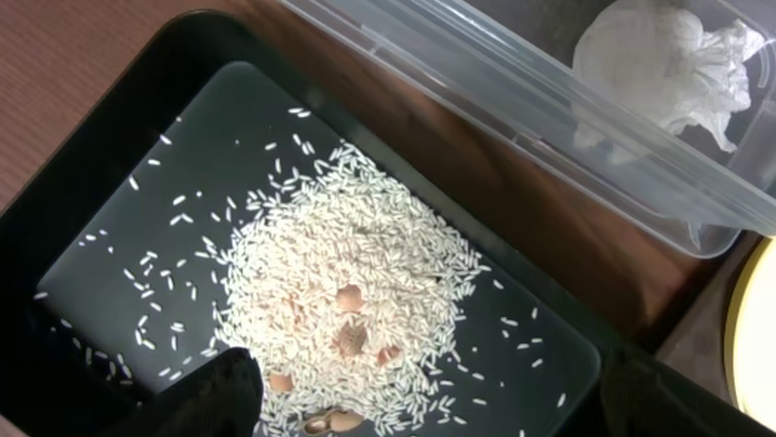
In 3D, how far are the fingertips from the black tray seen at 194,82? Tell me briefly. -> 20.3 cm in a straight line.
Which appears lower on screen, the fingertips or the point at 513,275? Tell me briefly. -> The fingertips are lower in the camera image.
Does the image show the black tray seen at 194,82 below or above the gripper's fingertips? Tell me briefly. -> In the image, the black tray seen at 194,82 is above the gripper's fingertips.
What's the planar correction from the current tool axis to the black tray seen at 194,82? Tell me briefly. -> Shift 11.4 cm left and 2.2 cm up.
